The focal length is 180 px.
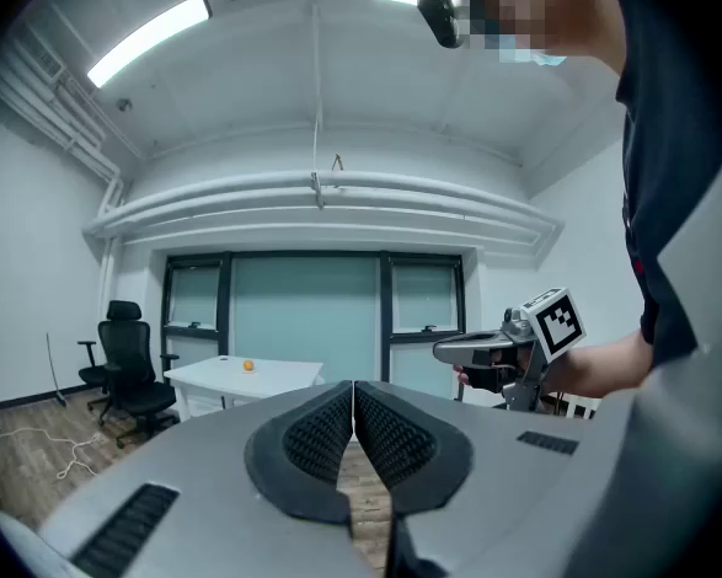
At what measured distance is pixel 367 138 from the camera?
1.726 meters

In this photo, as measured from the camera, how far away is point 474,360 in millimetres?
204

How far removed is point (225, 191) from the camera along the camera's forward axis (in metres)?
1.063

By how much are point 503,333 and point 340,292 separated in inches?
68.32

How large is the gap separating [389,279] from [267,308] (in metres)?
1.306

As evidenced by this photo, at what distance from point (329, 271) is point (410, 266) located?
0.882m

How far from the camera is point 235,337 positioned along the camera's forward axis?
173.0 centimetres

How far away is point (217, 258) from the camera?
1.724m

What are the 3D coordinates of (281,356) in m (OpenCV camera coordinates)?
(-0.825, 0.699, 1.763)

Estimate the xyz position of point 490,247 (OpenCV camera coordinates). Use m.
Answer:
(1.428, -0.454, 1.813)

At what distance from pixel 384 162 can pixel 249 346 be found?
7.865 ft

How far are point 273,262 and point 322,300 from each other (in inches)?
26.89

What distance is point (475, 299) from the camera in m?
1.772

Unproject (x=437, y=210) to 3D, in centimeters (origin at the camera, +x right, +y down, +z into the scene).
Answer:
(66.0, -67.2, 147.8)

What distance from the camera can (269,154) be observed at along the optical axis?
1.575 m

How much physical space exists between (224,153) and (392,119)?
6.343 ft

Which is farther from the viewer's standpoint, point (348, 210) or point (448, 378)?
point (448, 378)

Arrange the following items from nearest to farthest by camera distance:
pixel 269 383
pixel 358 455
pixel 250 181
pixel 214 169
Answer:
1. pixel 269 383
2. pixel 250 181
3. pixel 358 455
4. pixel 214 169

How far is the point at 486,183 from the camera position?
72.68 inches

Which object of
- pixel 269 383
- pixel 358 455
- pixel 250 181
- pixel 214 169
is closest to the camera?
pixel 269 383

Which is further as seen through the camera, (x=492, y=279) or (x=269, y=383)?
(x=492, y=279)

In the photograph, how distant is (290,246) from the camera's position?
172.9 centimetres

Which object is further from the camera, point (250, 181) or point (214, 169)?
point (214, 169)
